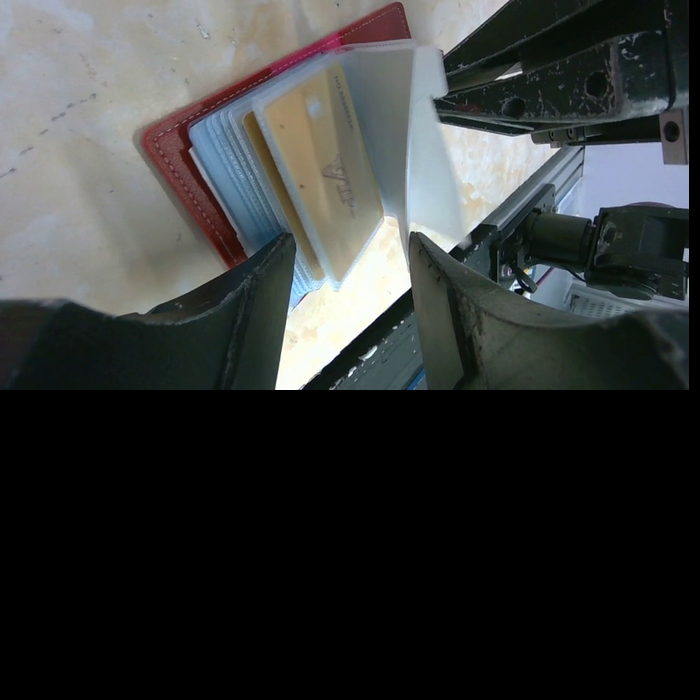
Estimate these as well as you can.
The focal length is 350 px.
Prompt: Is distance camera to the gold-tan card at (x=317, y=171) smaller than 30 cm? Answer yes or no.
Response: yes

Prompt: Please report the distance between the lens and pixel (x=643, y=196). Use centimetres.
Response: Seen from the camera, pixel (x=643, y=196) lies at a depth of 59.8 cm.

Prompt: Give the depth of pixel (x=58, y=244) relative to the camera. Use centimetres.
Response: The camera sees pixel (x=58, y=244) at a depth of 10.4 cm.

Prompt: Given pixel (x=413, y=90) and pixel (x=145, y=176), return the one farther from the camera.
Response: Out of pixel (x=413, y=90) and pixel (x=145, y=176), the one further from the camera is pixel (x=413, y=90).

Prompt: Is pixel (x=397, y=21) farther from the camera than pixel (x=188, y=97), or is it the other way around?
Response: Comparing how far pixel (x=397, y=21) and pixel (x=188, y=97) are from the camera, the farther is pixel (x=397, y=21).

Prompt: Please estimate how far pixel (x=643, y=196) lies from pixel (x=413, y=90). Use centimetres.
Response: Measured point to point, pixel (x=643, y=196) and pixel (x=413, y=90) are 66.5 cm apart.

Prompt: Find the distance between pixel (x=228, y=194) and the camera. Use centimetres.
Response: In this image, the depth of pixel (x=228, y=194) is roughly 13.2 cm.

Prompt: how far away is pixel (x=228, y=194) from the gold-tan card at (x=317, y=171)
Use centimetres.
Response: Measured point to point, the gold-tan card at (x=317, y=171) and pixel (x=228, y=194) are 3.6 cm apart.

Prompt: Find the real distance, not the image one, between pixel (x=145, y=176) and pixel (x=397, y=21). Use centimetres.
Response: The Euclidean distance from pixel (x=145, y=176) to pixel (x=397, y=21) measures 15.8 cm.

